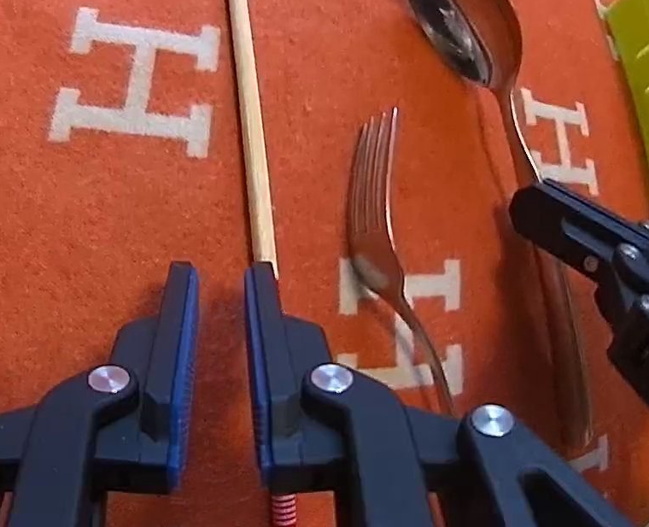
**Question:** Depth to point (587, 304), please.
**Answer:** It's about 20.3 centimetres away.

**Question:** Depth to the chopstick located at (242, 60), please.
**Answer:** It's about 15.0 centimetres away.

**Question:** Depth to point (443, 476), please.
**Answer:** It's about 7.8 centimetres away.

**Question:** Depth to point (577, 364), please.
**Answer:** It's about 19.0 centimetres away.

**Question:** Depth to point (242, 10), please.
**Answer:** It's about 15.2 centimetres away.

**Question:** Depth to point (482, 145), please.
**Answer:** It's about 18.9 centimetres away.

